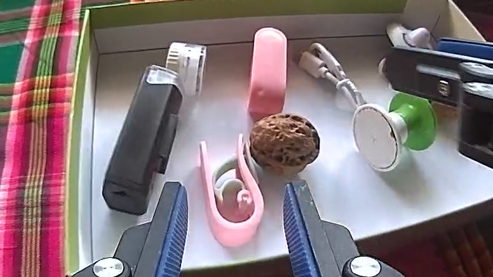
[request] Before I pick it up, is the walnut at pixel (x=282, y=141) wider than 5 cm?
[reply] No.
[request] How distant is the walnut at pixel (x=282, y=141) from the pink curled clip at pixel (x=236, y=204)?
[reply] Approx. 3.2 cm.
